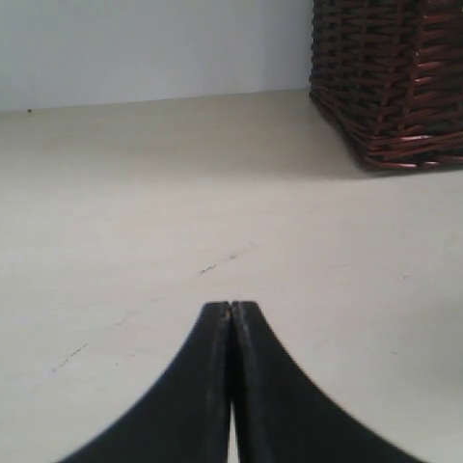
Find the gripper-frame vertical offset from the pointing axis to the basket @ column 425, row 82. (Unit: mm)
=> In gripper coordinates, the vertical delta from the gripper's pointing axis to the basket is 30 mm up.
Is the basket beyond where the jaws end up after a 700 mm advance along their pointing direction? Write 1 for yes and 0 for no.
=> 0
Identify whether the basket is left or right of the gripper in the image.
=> From the hand's current position, the basket is to the right.
